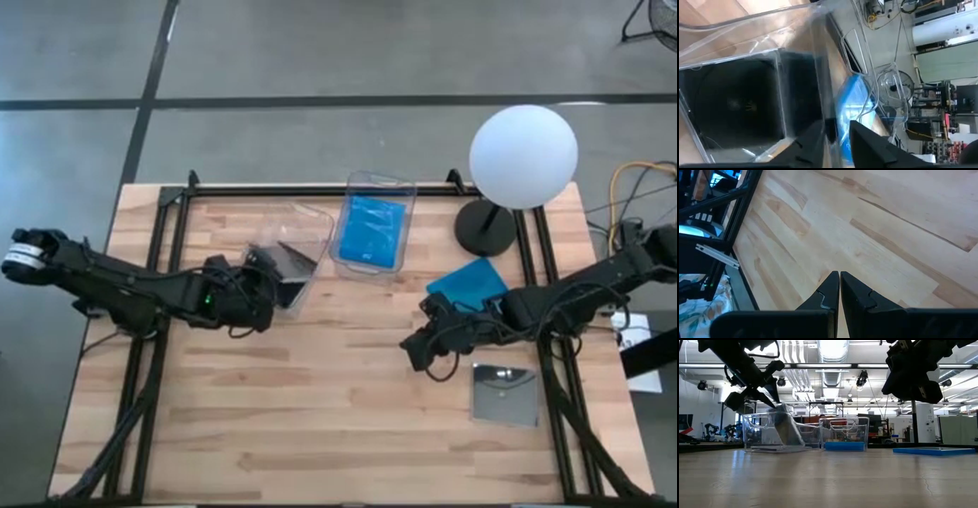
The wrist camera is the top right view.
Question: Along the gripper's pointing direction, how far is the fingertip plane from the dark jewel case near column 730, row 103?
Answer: approximately 8.9 cm

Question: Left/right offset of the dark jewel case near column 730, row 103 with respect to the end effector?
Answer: left: 11.8 cm

